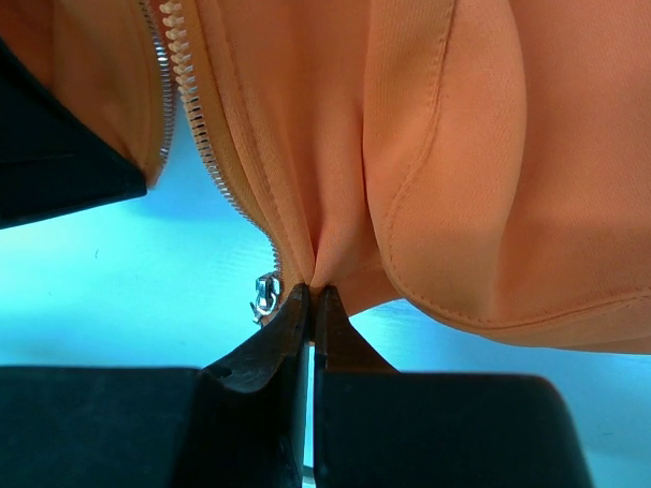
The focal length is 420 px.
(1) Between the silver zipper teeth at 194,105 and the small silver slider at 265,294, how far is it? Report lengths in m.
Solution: 0.068 m
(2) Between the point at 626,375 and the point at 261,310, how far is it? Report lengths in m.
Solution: 0.142 m
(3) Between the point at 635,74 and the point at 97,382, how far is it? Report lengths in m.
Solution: 0.159 m
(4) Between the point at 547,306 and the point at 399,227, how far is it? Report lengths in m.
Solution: 0.052 m
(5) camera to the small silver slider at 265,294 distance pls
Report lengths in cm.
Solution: 15.2 cm
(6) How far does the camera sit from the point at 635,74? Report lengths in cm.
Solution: 12.6 cm
